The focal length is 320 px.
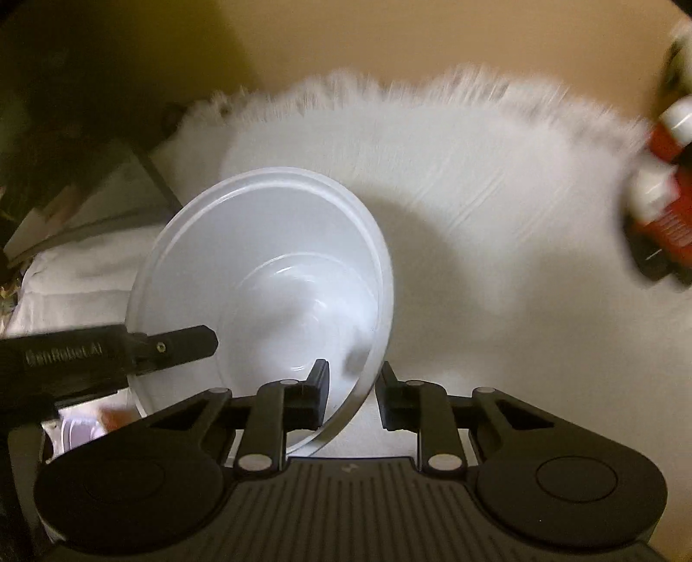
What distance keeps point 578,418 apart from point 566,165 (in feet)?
0.652

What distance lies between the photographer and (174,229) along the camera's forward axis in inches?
5.59

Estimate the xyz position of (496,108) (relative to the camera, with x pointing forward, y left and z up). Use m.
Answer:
(0.213, -0.120, 0.150)

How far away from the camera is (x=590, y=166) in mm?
208

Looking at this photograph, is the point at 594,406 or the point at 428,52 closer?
the point at 594,406

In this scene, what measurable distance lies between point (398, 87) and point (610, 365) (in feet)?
0.914

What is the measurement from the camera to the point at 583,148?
8.07 inches

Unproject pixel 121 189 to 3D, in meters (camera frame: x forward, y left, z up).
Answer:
(0.226, 0.201, 0.093)

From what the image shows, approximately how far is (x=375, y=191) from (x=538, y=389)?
18.9cm

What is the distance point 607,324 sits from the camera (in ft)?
0.613

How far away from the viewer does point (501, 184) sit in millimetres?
222

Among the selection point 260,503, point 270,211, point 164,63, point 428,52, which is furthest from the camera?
point 164,63

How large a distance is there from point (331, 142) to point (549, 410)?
26.1cm

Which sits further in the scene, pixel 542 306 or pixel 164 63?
pixel 164 63

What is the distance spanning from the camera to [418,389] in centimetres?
9.5

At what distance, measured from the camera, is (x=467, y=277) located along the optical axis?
233 mm

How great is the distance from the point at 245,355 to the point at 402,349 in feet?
0.360

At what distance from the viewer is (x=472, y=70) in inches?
8.06

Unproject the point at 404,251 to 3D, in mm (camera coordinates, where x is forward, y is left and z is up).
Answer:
(246, -43, 32)

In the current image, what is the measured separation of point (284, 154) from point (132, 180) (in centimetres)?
13.6

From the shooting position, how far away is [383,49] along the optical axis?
0.687 feet

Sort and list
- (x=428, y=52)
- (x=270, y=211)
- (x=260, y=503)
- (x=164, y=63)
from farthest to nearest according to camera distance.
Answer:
(x=164, y=63) > (x=428, y=52) > (x=270, y=211) > (x=260, y=503)

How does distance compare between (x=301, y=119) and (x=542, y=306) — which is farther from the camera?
(x=301, y=119)
